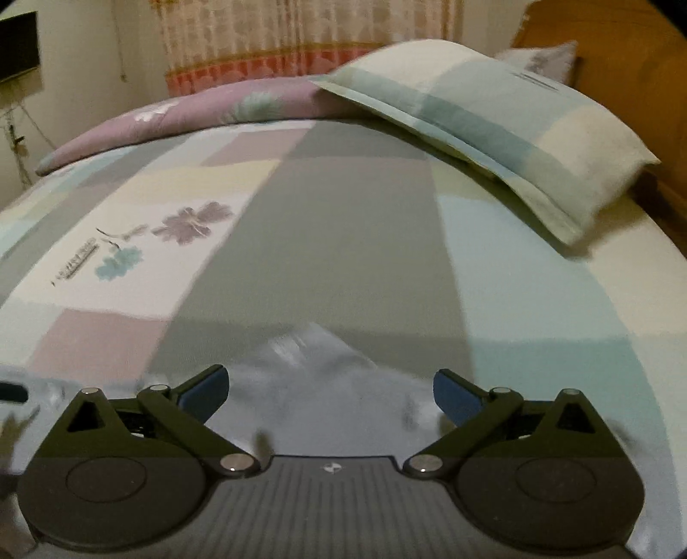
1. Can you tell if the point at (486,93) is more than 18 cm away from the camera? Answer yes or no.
yes
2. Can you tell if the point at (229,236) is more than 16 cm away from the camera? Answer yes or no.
yes
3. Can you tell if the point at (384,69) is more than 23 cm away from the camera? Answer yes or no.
yes
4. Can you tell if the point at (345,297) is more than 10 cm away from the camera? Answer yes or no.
yes
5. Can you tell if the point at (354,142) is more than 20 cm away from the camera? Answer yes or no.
yes
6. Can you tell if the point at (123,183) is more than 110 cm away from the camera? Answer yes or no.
no
